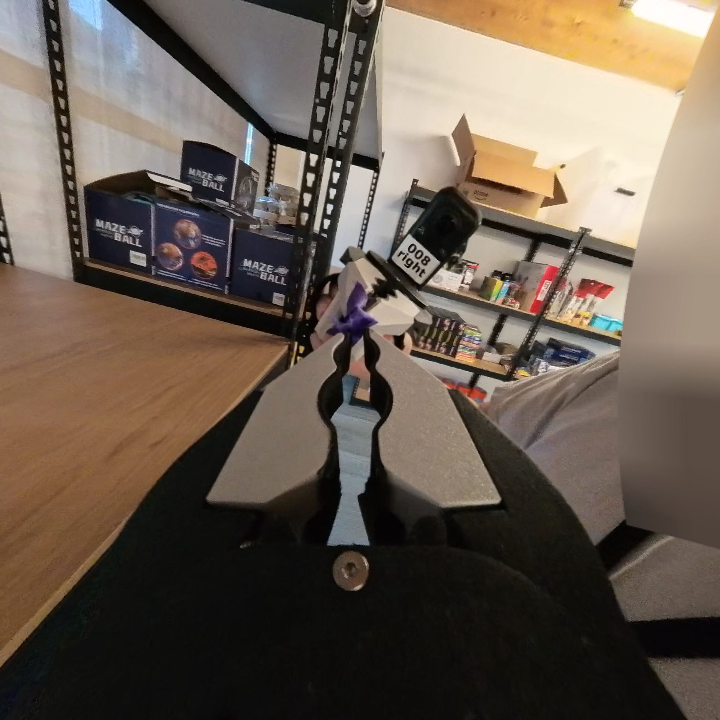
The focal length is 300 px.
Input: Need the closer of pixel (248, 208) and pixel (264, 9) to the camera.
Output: Of pixel (248, 208) and pixel (264, 9), the lower depth value goes to pixel (264, 9).
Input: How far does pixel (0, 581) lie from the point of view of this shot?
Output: Measured from the camera, pixel (0, 581) is 6.8 inches away.
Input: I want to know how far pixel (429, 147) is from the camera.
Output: The range from the camera to pixel (429, 147) is 97.1 inches.
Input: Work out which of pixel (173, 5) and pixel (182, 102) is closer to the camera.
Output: Comparing pixel (173, 5) and pixel (182, 102), the smaller distance from the camera belongs to pixel (173, 5).
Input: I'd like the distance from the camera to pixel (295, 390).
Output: Measured from the camera, pixel (295, 390) is 3.8 inches away.
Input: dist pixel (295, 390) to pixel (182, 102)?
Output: Taking depth into account, pixel (295, 390) and pixel (182, 102) are 51.3 inches apart.
